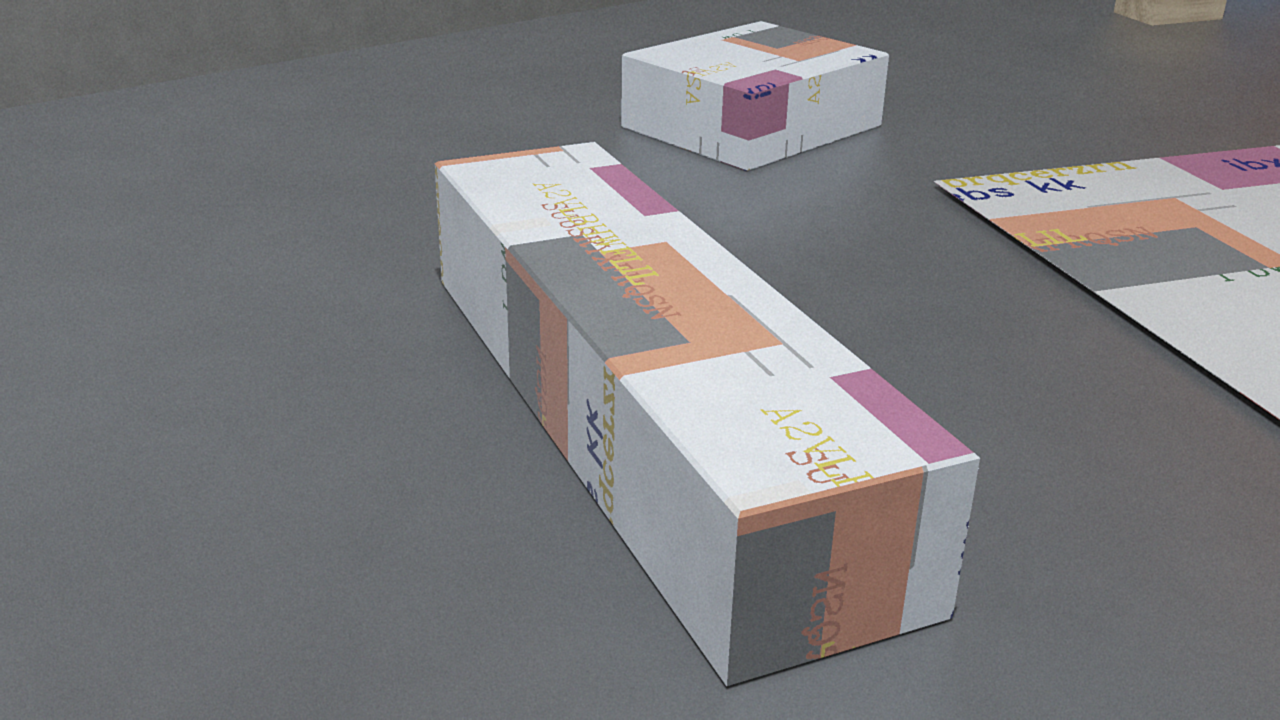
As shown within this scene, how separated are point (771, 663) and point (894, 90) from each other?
370 millimetres

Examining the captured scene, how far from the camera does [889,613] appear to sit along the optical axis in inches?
9.07

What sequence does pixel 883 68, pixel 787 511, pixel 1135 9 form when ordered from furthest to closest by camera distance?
pixel 1135 9
pixel 883 68
pixel 787 511

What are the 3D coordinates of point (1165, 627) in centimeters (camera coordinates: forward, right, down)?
(23.8, 9.8, 5.0)

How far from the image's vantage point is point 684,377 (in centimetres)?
24.3

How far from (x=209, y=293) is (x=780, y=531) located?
210 mm

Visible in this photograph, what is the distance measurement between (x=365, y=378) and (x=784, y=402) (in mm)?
124

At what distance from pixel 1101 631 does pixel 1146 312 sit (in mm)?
141

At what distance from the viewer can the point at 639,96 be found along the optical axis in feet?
1.57

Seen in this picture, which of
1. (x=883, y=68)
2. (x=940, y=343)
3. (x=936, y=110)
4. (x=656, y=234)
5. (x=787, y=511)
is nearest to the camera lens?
(x=787, y=511)

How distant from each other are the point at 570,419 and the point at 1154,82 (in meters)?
0.40

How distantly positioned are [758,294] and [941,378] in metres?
0.07

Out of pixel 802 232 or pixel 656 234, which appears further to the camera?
pixel 802 232

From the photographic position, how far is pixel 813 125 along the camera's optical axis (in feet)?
1.53

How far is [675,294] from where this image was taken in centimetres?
27.5

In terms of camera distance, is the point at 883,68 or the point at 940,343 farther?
the point at 883,68

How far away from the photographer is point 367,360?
0.32 m

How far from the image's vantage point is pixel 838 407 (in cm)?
23.4

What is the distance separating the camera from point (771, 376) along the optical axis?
24.4cm

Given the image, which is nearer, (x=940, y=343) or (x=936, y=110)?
(x=940, y=343)

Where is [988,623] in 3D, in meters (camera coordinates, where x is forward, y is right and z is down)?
(0.238, 0.065, 0.049)

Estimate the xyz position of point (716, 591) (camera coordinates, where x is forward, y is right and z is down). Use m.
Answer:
(0.218, 0.013, 0.039)

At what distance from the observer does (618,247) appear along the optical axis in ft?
0.97
